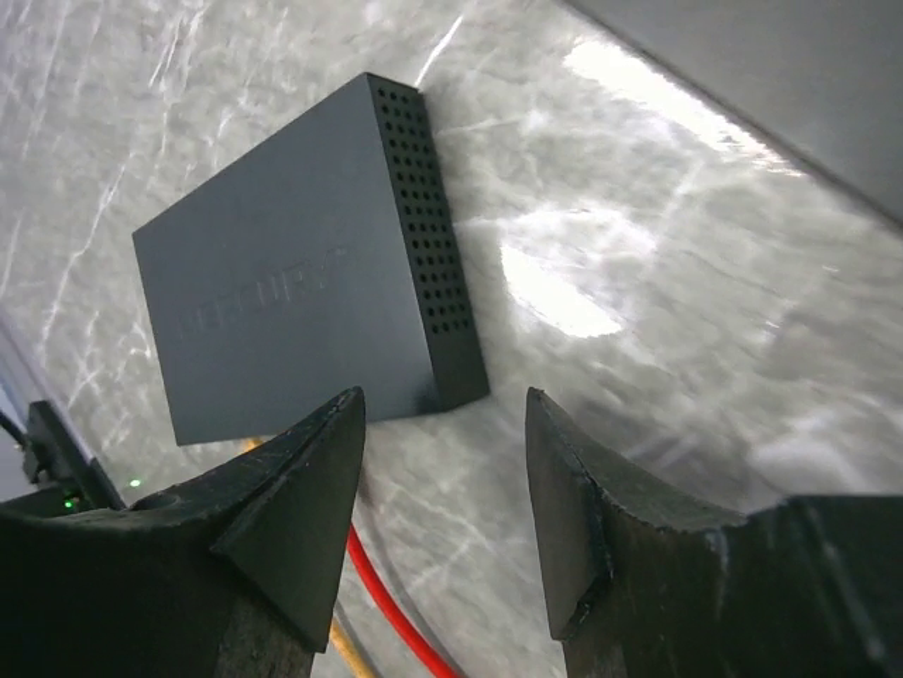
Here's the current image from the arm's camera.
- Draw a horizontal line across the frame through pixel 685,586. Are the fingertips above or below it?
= above
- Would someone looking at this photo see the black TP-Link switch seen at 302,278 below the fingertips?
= no
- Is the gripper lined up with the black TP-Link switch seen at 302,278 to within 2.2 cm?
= no
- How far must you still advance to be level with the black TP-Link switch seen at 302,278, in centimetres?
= 5.0
